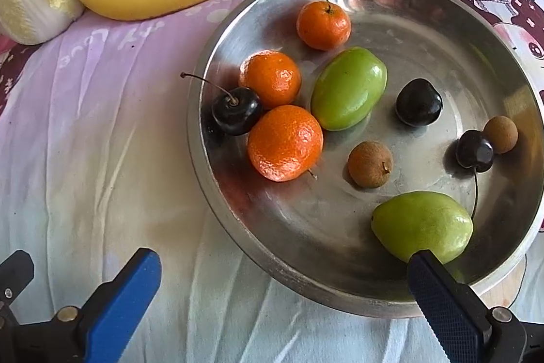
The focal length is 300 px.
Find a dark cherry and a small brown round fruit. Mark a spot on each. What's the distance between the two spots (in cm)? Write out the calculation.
Dark cherry: at (420, 104), depth ~ 16.5 cm
Small brown round fruit: at (368, 164), depth ~ 15.9 cm
Difference across the image ~ 5.1 cm
Depth difference = 16.5 - 15.9 = 0.6 cm
Total distance = sqrt(difference across the image**2 + depth difference**2) = sqrt(5.1**2 + 0.6**2) = 5.1 cm
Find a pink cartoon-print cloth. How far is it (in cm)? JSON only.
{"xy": [54, 150], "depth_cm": 18.2}
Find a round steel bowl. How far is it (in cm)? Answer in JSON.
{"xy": [304, 229], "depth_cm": 16.0}
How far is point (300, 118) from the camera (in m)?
0.149
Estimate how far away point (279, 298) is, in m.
0.146
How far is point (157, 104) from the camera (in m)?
0.190
